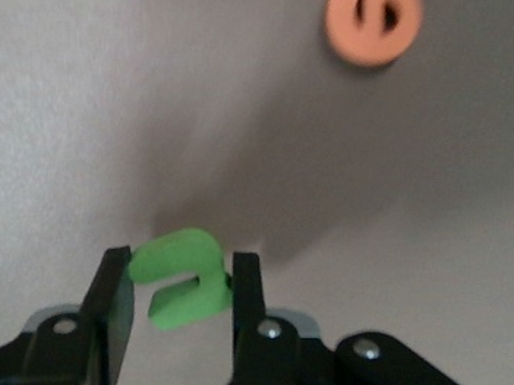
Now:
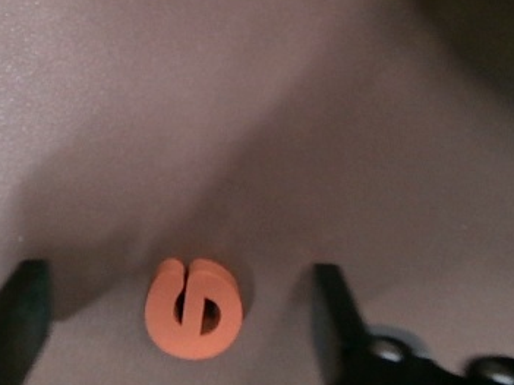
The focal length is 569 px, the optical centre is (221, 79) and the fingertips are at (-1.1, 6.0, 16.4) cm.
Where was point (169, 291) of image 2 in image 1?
[347, 0]
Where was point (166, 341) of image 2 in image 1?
[351, 45]
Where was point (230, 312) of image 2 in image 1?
[411, 6]
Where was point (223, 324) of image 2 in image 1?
[405, 17]
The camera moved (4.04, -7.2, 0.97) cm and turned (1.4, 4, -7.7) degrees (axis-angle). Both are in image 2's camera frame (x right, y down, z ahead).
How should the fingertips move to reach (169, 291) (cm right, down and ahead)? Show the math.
Same point in image 1: (347, 0)
Lens distortion: small
Corrected for the turn = (347, 0) rotated by (-1.4, -4, 7.7) degrees = (314, 30)
Parallax in y = 30 - 291 = -261 px
Pixels from centre = 30 - 79 = -49 px
Depth = (focal length · move down - pixels from centre · move ahead) / parallax = (569 · (-7.2) - (-49) · 0.97) / (-261) = (-4096.8 - (-47.53)) / (-261) = -4049.27 / (-261) = 15.5 cm
Right of the camera = (x - centre x) · depth / focal length = (169 - 221) · 15.5 / 569 = -1.4 cm
Down from the camera = (y - centre y) · depth / focal length = (291 - 79) · 15.5 / 569 = 5.8 cm
Offset = (right, down, depth) - fingertips = (-1.4, 5.8, 15.5) - (-1.1, 6.0, 16.4) = (-0.3, -0.2, -0.9) cm
Is that point where the fingertips would close? yes
